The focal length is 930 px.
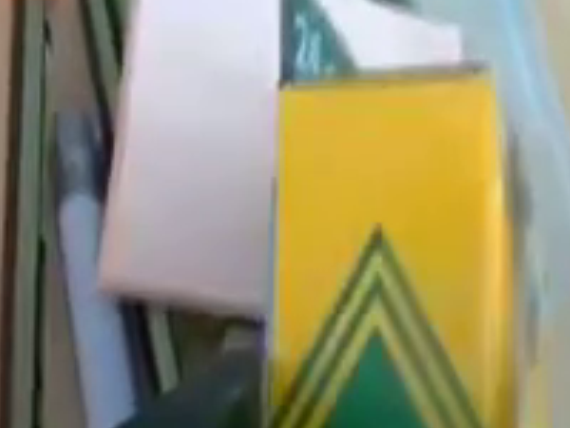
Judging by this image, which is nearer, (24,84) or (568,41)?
(24,84)

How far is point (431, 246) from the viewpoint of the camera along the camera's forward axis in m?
0.105

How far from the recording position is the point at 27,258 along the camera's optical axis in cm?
16.6

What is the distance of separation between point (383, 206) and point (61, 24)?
10.7 centimetres

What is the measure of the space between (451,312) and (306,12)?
10.9cm

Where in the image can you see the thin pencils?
[32,209]

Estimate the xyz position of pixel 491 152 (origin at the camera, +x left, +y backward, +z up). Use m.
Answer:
(-0.024, -0.107, 0.007)

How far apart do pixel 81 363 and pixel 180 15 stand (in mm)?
71

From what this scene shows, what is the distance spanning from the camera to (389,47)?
203 millimetres

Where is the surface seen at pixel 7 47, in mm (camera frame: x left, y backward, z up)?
(55, -188, 33)

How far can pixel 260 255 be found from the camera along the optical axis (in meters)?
0.173

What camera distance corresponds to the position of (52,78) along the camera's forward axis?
0.184 m

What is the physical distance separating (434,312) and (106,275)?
0.075 meters

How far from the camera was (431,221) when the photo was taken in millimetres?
106

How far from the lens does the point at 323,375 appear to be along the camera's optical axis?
0.103m

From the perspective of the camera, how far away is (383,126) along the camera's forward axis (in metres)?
0.110
